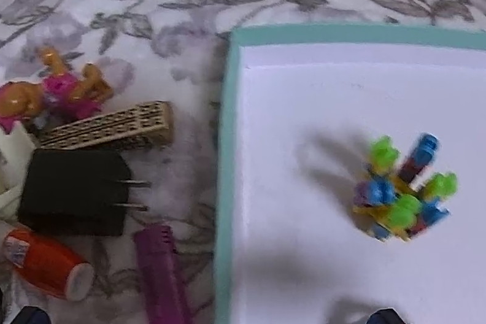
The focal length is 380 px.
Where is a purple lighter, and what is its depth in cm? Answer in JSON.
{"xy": [162, 286], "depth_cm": 16.9}
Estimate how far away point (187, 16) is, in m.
0.240
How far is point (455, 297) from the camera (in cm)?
14.4
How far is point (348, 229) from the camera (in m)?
0.167
